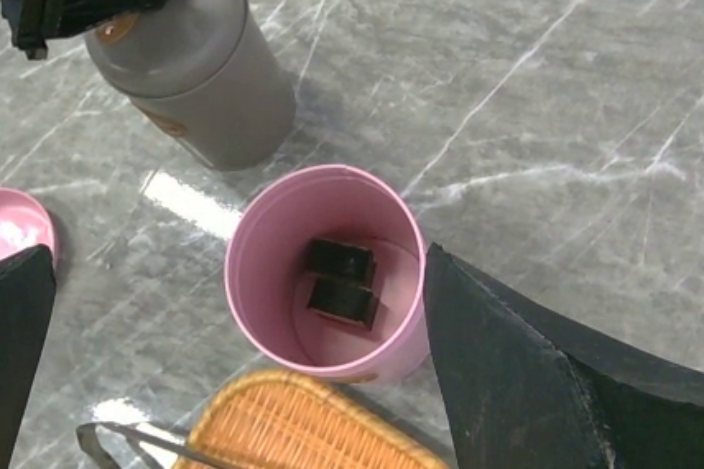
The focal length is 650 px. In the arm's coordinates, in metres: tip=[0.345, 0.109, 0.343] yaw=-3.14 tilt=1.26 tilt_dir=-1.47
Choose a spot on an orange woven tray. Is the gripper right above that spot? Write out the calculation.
Orange woven tray: at (275, 423)
Where the gripper would land: (370, 359)
Gap right in the picture ≈ -0.083 m
Gap up in the picture ≈ -0.030 m
Picture right, in the arm's axes = (cos(yaw), sin(yaw)) = (cos(-3.14), sin(-3.14)) = (-1.000, -0.002)
Picture up, in the arm's axes = (-sin(yaw), cos(yaw)) = (0.002, -1.000)
Move = gap right × picture right + gap up × picture up = -0.083 × (-1.000, -0.002) + (-0.030) × (0.002, -1.000) = (0.083, 0.030) m
New position = tip + move = (0.345, 0.109) + (0.083, 0.030) = (0.428, 0.139) m
Length of the move = √(0.083² + 0.030²) = 0.088 m
Lined up (within 0.02 m)? 0.088 ≥ 0.02, so no
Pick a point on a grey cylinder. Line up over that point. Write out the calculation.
Grey cylinder: at (196, 66)
Where the gripper would land: (370, 359)
Gap right in the picture ≈ -0.094 m
Gap up in the picture ≈ 0.175 m
Picture right, in the arm's axes = (cos(yaw), sin(yaw)) = (cos(-3.14), sin(-3.14)) = (-1.000, -0.002)
Picture up, in the arm's axes = (-sin(yaw), cos(yaw)) = (0.002, -1.000)
Move = gap right × picture right + gap up × picture up = -0.094 × (-1.000, -0.002) + 0.175 × (0.002, -1.000) = (0.094, -0.175) m
New position = tip + move = (0.345, 0.109) + (0.094, -0.175) = (0.439, -0.066) m
Length of the move = √(0.094² + (-0.175)²) = 0.199 m
Lined up to begin with (within 0.02 m)? 0.199 ≥ 0.02, so no
